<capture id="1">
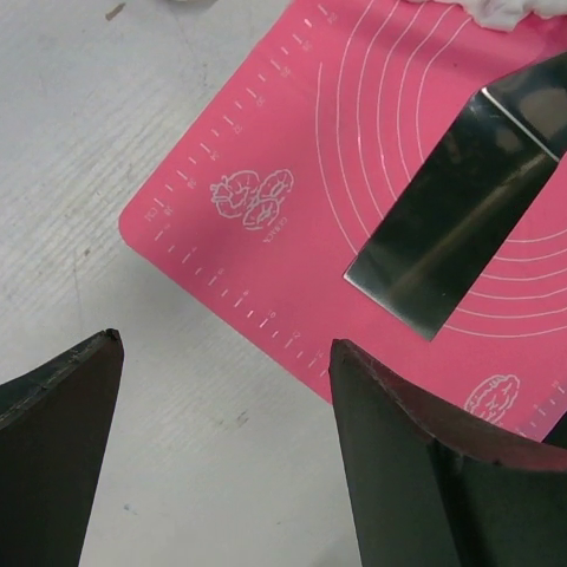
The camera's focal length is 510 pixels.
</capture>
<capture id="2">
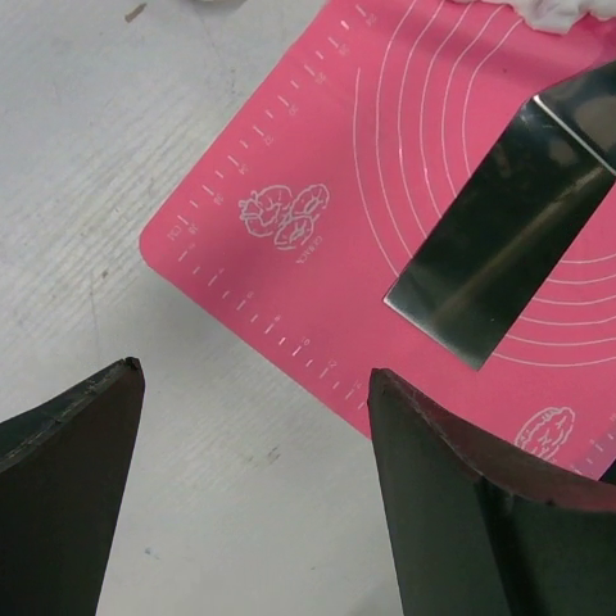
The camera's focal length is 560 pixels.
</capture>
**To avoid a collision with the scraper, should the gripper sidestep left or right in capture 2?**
Left.

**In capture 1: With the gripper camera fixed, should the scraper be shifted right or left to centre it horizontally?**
Left.

